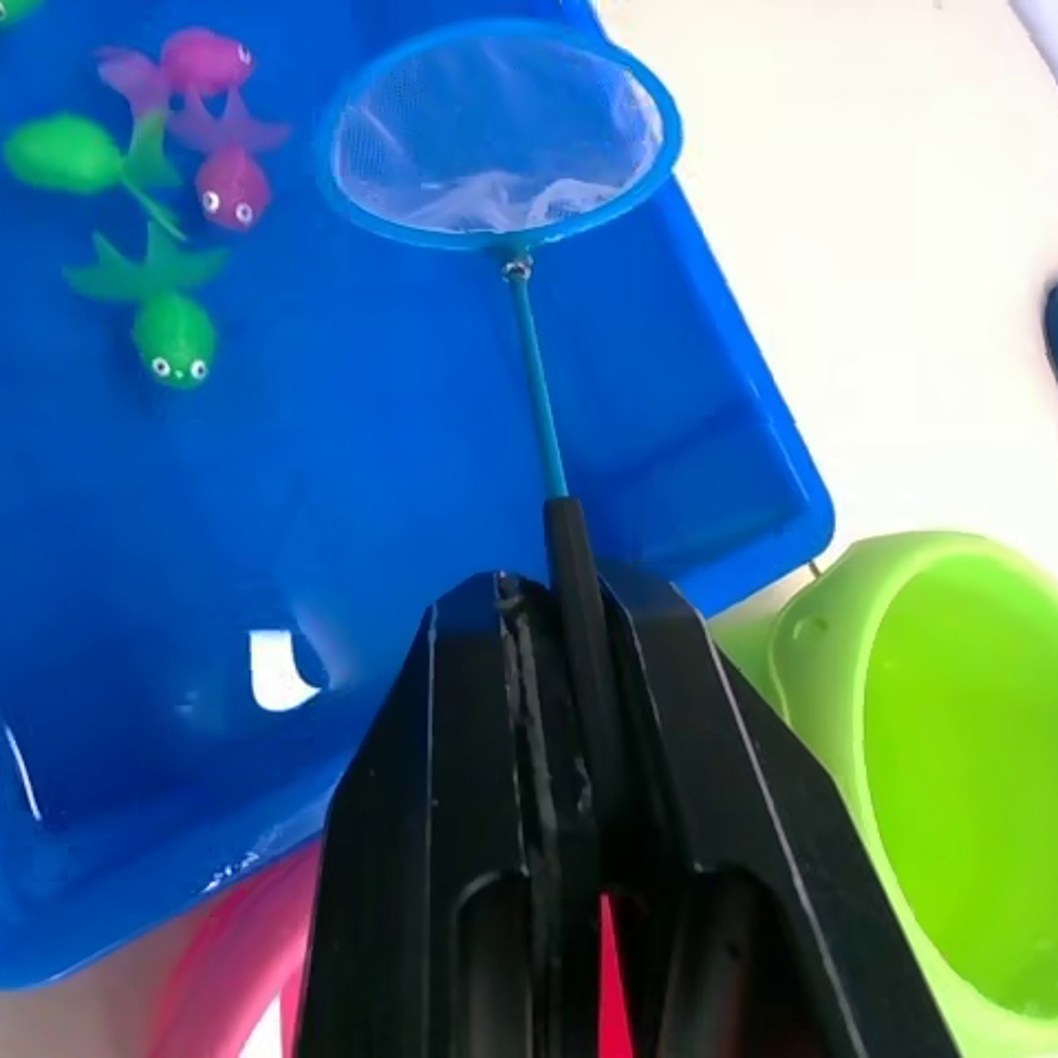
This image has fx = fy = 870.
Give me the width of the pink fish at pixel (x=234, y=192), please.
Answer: 1.9cm
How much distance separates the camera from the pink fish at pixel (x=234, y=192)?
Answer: 22.4cm
